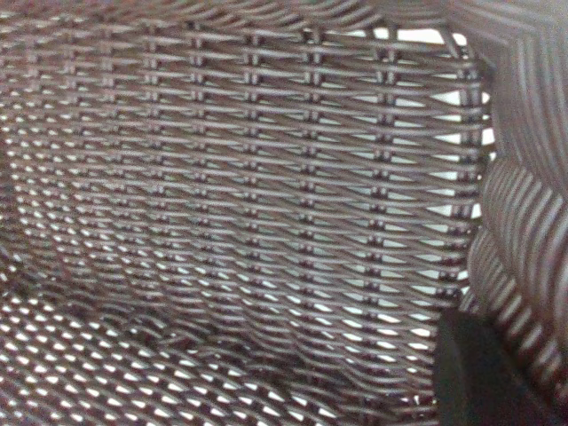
Can you see whether the surface at (x=521, y=335) or the surface at (x=528, y=407) is farther from the camera?
the surface at (x=521, y=335)
farther from camera: the surface at (x=540, y=413) or the surface at (x=453, y=354)?
the surface at (x=453, y=354)
Tell me if the surface at (x=508, y=374) is beyond 200 millimetres from the camera. Reply YES or NO.
NO
What distance separates the surface at (x=521, y=335) from the surface at (x=540, y=413)?
33 millimetres
